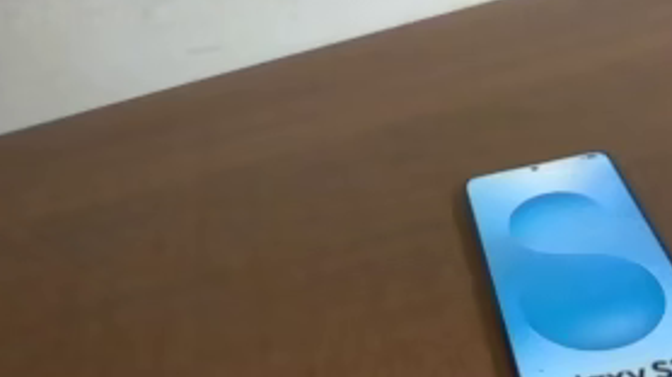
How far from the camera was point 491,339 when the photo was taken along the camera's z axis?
334mm

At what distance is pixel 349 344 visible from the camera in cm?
35.0

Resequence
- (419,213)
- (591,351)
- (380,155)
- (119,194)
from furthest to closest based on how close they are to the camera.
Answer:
(119,194) > (380,155) > (419,213) > (591,351)

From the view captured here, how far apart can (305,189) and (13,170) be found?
251 millimetres

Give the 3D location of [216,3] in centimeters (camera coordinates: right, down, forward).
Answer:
(-9.3, -14.3, 59.9)

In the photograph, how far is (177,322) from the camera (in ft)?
1.278

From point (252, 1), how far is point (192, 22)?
50 millimetres

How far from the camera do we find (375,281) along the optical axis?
0.380 metres

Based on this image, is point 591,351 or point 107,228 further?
point 107,228

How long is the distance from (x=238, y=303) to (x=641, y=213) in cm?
19.5

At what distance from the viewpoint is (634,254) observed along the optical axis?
1.128 feet

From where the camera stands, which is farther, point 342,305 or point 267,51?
point 267,51

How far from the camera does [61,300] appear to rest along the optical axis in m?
0.425

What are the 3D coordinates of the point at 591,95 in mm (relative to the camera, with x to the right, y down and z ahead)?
(152, -56, 474)

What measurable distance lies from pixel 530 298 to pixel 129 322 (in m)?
0.198

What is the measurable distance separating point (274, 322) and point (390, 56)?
27.1 cm

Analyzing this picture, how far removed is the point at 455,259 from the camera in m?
0.380

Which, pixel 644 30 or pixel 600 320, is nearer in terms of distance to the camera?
pixel 600 320

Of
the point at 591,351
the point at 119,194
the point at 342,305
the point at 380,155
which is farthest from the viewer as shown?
the point at 119,194

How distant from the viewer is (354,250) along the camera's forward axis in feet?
1.329

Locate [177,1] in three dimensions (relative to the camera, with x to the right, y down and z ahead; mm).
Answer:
(-122, -144, 594)

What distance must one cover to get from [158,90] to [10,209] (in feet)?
0.526

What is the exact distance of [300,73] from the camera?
1.945ft
